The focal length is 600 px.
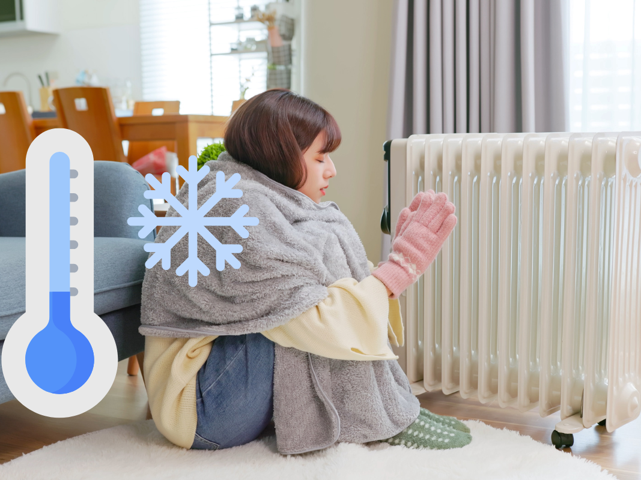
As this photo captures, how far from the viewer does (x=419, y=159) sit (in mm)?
1424

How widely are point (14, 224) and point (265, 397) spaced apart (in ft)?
3.26

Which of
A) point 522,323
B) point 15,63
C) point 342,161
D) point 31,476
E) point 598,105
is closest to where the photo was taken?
point 31,476

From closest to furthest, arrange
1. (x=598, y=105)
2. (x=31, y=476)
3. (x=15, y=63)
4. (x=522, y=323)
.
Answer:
1. (x=31, y=476)
2. (x=522, y=323)
3. (x=598, y=105)
4. (x=15, y=63)

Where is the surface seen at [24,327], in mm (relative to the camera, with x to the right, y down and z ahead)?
(-190, 56, 389)

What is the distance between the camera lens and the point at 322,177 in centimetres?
113

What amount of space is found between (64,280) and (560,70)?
202 cm

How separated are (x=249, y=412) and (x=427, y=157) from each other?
70 centimetres

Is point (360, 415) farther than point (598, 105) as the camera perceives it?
No

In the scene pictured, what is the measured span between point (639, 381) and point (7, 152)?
8.48 ft

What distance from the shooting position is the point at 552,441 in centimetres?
125

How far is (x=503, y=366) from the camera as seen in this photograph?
1324 millimetres

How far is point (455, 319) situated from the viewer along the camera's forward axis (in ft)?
4.66

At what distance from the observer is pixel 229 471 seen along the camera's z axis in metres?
1.05

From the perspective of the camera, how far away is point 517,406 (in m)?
1.33

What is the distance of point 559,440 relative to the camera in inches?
48.4

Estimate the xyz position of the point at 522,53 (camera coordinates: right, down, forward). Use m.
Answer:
(0.70, -0.65, 2.06)

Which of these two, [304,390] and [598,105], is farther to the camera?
[598,105]

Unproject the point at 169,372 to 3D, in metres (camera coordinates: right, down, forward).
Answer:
(-0.28, 0.24, 1.10)

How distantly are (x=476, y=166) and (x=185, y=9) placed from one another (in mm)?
2932

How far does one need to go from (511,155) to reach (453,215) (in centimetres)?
31

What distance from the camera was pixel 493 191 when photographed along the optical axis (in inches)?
52.7

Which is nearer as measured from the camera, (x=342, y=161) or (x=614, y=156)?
(x=614, y=156)
